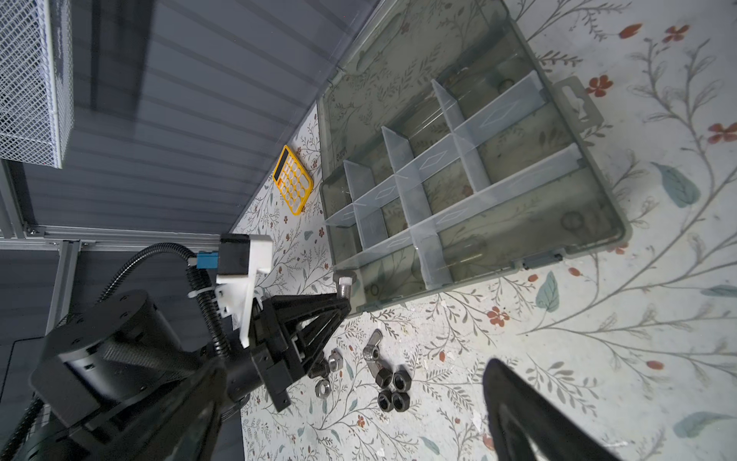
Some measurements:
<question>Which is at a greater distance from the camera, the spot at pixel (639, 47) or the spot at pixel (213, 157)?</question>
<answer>spot at pixel (213, 157)</answer>
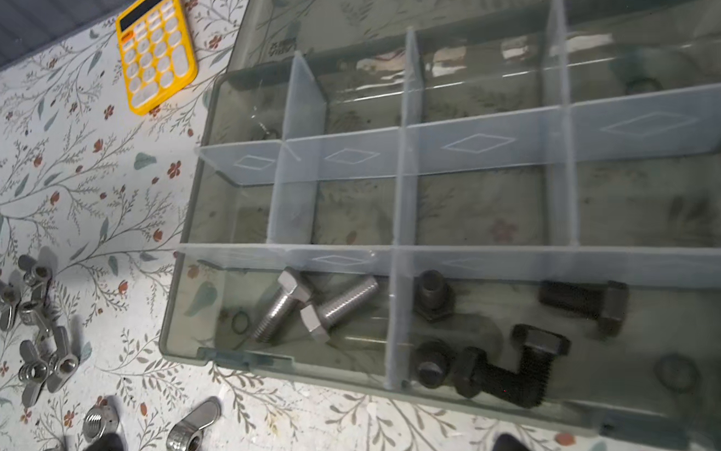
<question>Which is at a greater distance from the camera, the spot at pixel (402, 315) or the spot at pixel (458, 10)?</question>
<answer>spot at pixel (458, 10)</answer>
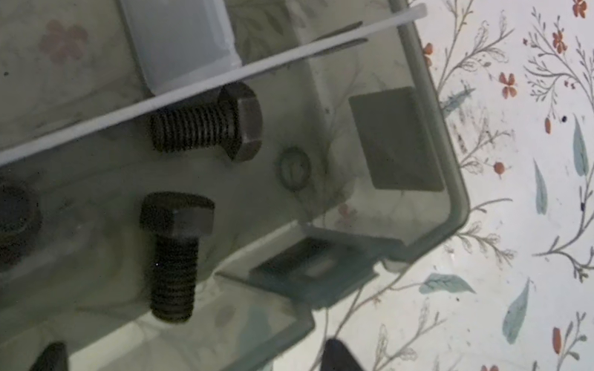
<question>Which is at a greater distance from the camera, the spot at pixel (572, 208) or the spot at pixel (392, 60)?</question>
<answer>spot at pixel (572, 208)</answer>
